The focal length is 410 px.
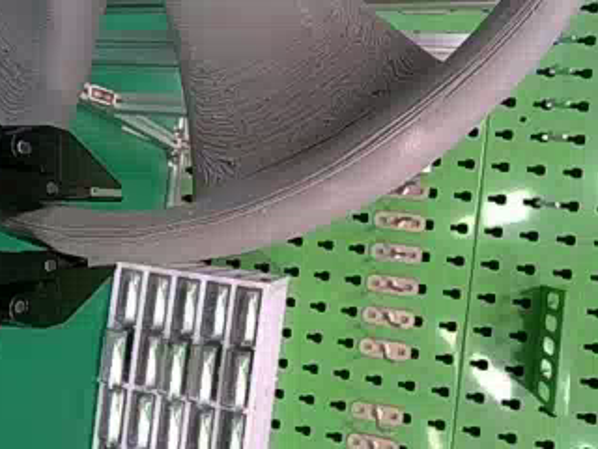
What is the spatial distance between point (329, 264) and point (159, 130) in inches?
13.11

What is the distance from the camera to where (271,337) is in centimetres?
58.5

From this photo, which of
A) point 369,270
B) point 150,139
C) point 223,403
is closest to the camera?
point 223,403

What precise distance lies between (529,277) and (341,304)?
0.28 m

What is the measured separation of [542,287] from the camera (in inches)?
23.45

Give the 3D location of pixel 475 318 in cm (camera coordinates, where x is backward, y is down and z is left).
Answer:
(-61.6, 14.2, -26.5)

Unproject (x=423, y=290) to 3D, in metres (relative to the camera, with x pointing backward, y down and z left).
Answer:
(-0.639, 0.104, -0.193)

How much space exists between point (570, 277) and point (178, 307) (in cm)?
56.4

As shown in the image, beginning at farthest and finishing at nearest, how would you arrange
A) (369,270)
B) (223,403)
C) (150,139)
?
(369,270), (150,139), (223,403)

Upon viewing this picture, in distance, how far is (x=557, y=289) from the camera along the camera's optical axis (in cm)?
55.4

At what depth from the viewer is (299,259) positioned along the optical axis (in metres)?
0.66

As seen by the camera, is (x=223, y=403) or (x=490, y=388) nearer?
(x=223, y=403)

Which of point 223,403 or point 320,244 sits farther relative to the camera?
point 320,244

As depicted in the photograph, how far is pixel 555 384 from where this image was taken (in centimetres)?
53.0

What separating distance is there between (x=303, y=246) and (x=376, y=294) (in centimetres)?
13.8

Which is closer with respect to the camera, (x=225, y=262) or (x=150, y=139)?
(x=150, y=139)

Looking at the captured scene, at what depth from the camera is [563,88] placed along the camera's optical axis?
24.37 inches

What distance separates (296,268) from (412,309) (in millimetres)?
191

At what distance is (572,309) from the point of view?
0.54 m

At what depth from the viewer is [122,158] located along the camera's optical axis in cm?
54.5

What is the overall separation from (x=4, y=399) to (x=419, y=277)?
548 mm

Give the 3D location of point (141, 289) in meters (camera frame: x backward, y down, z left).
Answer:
(-0.534, 0.087, 0.214)

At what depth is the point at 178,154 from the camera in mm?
673
